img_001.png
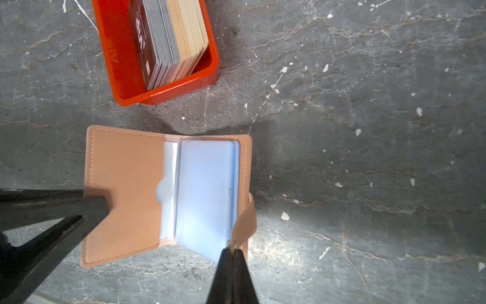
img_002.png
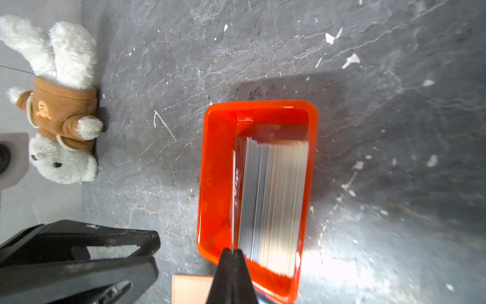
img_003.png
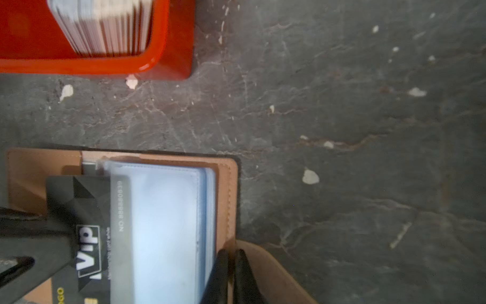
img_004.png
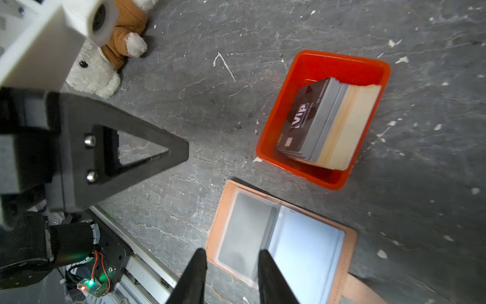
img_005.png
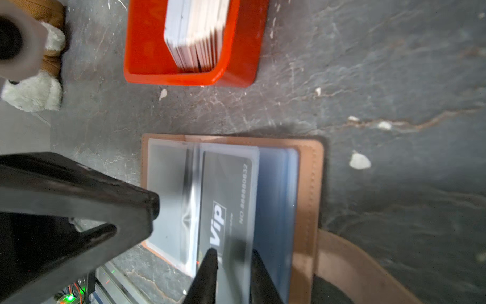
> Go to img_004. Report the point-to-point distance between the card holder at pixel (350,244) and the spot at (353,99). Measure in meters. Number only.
0.14
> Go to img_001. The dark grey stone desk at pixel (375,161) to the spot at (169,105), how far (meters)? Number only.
0.20
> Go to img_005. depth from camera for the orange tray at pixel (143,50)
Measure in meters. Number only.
0.13
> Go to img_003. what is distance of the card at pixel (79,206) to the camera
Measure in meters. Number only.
0.10
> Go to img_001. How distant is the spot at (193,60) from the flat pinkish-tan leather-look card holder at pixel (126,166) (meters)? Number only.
0.10
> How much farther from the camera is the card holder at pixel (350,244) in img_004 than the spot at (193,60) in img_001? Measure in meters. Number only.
0.04
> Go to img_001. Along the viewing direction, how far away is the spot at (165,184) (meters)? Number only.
0.17
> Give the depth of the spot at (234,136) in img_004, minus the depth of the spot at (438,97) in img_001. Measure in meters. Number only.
0.11
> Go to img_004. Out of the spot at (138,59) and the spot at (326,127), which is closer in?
spot at (326,127)
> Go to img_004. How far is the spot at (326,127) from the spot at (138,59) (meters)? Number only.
0.42
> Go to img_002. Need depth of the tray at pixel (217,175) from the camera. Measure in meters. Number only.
0.17
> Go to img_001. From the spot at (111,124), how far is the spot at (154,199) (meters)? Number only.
0.10
